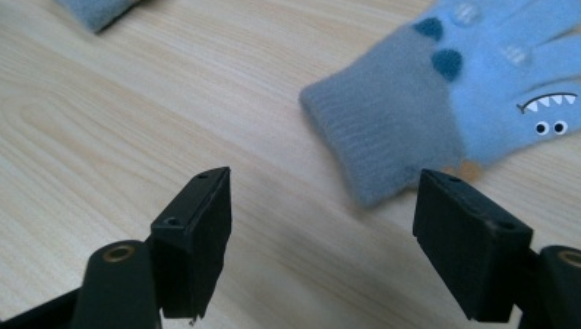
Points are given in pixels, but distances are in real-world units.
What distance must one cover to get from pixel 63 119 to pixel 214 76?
78 mm

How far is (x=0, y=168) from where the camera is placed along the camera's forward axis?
0.149 m

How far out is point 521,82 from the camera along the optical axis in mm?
127

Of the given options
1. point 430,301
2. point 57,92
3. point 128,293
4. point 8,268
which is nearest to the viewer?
point 128,293

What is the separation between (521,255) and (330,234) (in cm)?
6.7

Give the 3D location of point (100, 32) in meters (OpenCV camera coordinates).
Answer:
(-0.106, -0.074, 0.177)

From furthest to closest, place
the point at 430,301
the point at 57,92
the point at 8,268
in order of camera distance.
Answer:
the point at 57,92 → the point at 8,268 → the point at 430,301

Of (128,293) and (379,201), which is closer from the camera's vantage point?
(128,293)

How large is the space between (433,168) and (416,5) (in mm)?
93

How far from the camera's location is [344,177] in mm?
129

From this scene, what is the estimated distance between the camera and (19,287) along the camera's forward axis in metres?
0.127

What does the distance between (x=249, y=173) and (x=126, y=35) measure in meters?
0.111

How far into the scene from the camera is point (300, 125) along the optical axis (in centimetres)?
14.0

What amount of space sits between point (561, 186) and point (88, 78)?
0.218 m

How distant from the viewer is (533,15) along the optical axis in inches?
5.43

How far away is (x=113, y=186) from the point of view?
0.457ft

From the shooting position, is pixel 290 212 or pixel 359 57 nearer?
pixel 290 212

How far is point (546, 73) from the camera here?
12.9 centimetres

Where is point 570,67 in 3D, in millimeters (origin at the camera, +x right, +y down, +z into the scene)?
(116, -40, 130)

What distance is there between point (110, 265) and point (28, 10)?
21.4 centimetres

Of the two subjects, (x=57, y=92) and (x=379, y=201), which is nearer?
(x=379, y=201)

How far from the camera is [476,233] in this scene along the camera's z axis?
66 mm

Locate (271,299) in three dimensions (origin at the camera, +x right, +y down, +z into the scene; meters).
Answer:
(-0.007, 0.049, 0.114)
